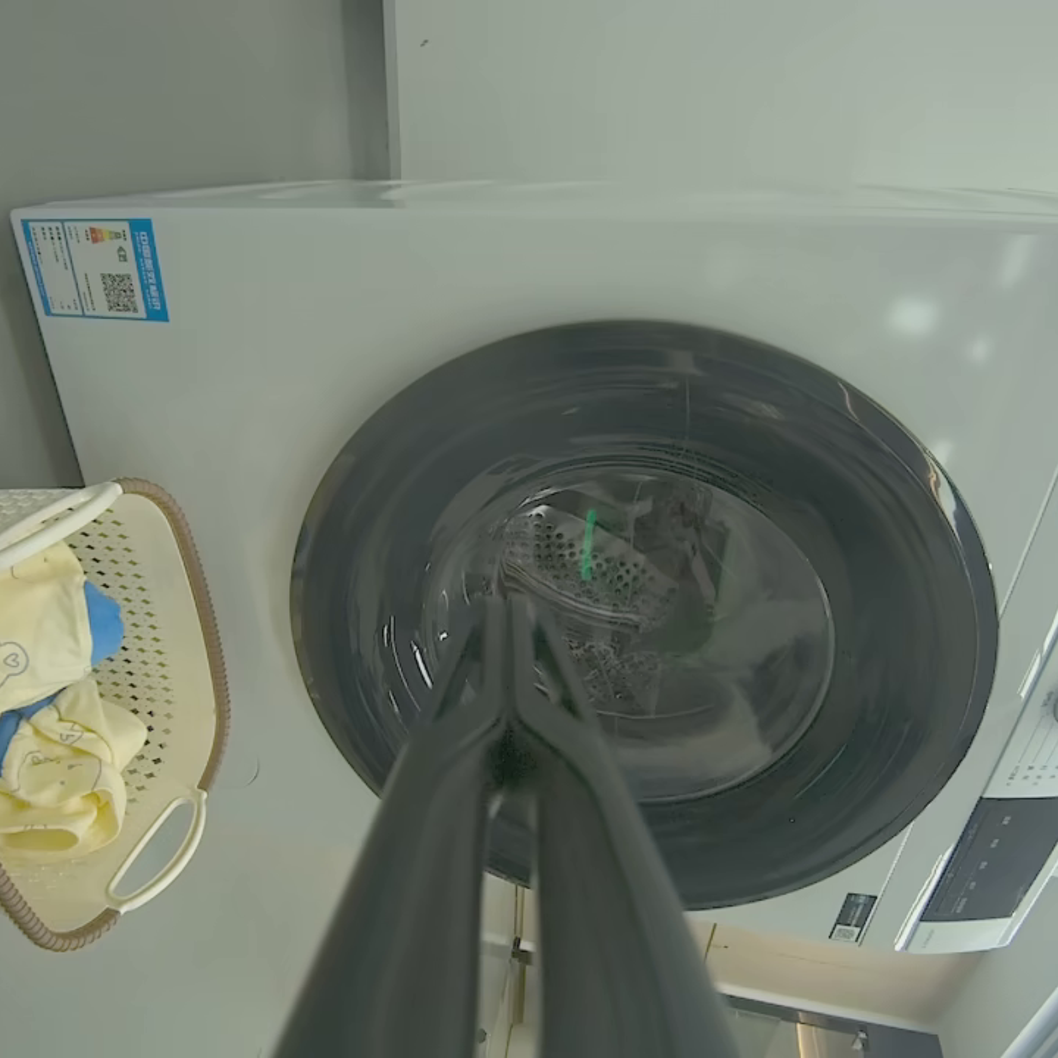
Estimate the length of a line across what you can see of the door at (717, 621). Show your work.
Physical span ≈ 47.7 cm
Edge pixels: (325, 474), (976, 719)
Apparent span = √((976 − 325)² + (719 − 474)²) = 696 px
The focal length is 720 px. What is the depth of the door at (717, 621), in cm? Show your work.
Distance from the camera = focal length × physical span / apparent span = 720 × 47.7 / 696 = 49.3 cm
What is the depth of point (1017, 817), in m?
0.564
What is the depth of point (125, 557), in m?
0.551
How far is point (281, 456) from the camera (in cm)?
53.4
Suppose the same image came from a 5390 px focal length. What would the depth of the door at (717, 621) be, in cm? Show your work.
Distance from the camera = focal length × physical span / apparent span = 5390 × 47.7 / 696 = 369.4 cm
